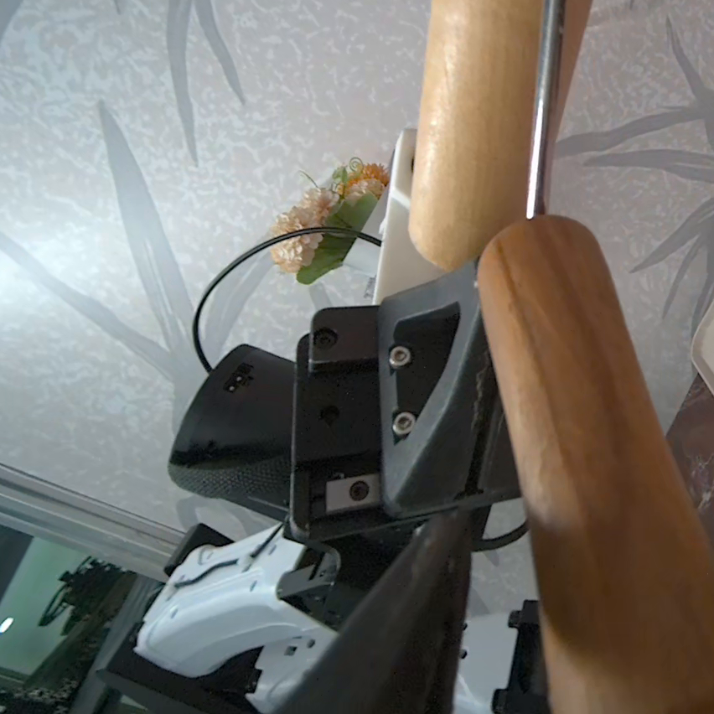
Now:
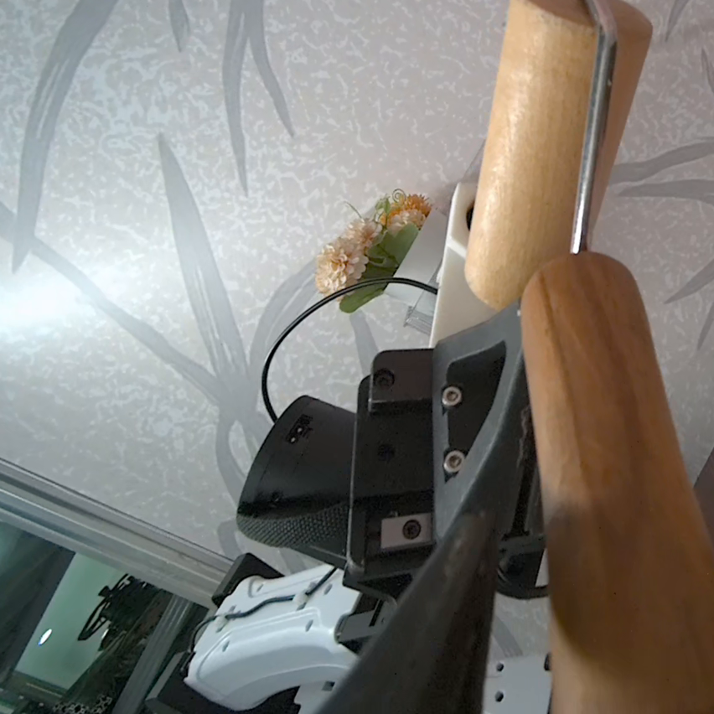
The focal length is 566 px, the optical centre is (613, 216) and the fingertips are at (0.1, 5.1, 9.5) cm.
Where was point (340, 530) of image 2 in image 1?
[281, 485]
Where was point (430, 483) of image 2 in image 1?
[378, 445]
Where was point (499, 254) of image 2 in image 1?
[445, 213]
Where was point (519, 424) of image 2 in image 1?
[474, 387]
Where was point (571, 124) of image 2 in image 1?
[517, 73]
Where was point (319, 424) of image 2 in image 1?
[260, 373]
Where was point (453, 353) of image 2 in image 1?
[401, 311]
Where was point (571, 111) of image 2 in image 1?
[515, 59]
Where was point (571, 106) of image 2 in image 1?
[514, 52]
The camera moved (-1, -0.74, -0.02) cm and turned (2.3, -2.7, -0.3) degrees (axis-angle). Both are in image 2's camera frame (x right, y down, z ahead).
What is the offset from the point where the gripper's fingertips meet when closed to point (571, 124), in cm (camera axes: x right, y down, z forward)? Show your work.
In image 1: (517, 73)
Lens distortion: small
With the camera's turn undone = (517, 73) rotated by (-2.3, 2.7, 0.3) degrees = (546, 97)
Disparity in y = 97 − 124 = -27 px
Pixels from centre = 97 − 216 = -119 px
Depth = (focal length × move down − pixels from centre × move ahead) / disparity = (566 × (-0.74) − (-119) × (-0.02)) / (-27) = (-418.84 − 2.38) / (-27) = -421.22 / (-27) = 15.6 cm
Right of the camera = (x − centre x) × depth / focal length = (571 − 613) × 15.6 / 566 = -1.2 cm
Down from the camera = (y − centre y) × depth / focal length = (124 − 216) × 15.6 / 566 = -2.5 cm
From the fingertips = (right, down, depth) − fingertips = (-1.2, -2.5, 15.6) − (0.1, 5.1, 9.5) = (-1.3, -7.6, 6.1) cm
Would closing now pinch that exact spot? no
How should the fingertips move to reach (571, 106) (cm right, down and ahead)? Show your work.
In image 1: (514, 52)
Lens distortion: small
With the camera's turn undone = (514, 52) rotated by (-2.3, 2.7, 0.3) degrees = (543, 77)
Disparity in y = 77 − 106 = -29 px
Pixels from centre = 77 − 216 = -139 px
Depth = (focal length × move down − pixels from centre × move ahead) / disparity = (566 × (-0.74) − (-139) × (-0.02)) / (-29) = (-418.84 − 2.78) / (-29) = -421.62 / (-29) = 14.5 cm
Right of the camera = (x − centre x) × depth / focal length = (571 − 613) × 14.5 / 566 = -1.1 cm
Down from the camera = (y − centre y) × depth / focal length = (106 − 216) × 14.5 / 566 = -2.8 cm
From the fingertips = (right, down, depth) − fingertips = (-1.1, -2.8, 14.5) − (0.1, 5.1, 9.5) = (-1.2, -7.9, 5.0) cm
Would closing now pinch that exact spot? no
